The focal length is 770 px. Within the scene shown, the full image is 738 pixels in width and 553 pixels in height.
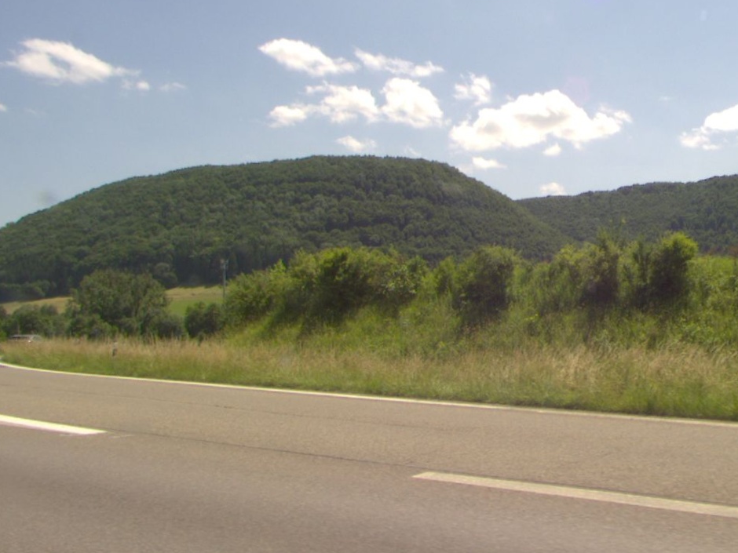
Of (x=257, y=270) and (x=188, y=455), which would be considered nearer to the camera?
(x=188, y=455)

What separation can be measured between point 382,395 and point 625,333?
14008mm

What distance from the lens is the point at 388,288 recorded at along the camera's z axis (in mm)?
39246

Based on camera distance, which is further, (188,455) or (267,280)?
(267,280)

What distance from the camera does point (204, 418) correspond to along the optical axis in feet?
42.3

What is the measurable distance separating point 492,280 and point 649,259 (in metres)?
7.02

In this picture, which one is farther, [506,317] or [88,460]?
[506,317]

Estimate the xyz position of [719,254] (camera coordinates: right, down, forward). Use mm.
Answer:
(15326, -997, 31815)

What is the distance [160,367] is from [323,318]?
50.2 ft

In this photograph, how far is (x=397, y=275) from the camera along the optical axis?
38349mm

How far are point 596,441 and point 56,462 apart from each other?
242 inches

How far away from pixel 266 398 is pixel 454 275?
2024 centimetres

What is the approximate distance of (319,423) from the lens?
12.0 meters

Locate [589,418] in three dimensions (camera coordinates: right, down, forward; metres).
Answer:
(3.50, 2.18, 11.87)

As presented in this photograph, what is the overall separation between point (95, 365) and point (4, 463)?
20.2 m

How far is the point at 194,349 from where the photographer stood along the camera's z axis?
24.5 meters

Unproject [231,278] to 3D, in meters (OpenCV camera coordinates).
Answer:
(-7.80, 0.11, 47.61)

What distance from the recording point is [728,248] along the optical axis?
28.0 meters

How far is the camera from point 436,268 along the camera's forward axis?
124 feet

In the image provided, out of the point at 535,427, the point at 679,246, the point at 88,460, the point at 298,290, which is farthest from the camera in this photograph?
the point at 298,290

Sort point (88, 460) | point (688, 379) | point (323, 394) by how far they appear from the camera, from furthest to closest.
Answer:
point (323, 394), point (688, 379), point (88, 460)

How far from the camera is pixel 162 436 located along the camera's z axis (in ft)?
35.5

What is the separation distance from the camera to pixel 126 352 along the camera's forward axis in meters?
27.8
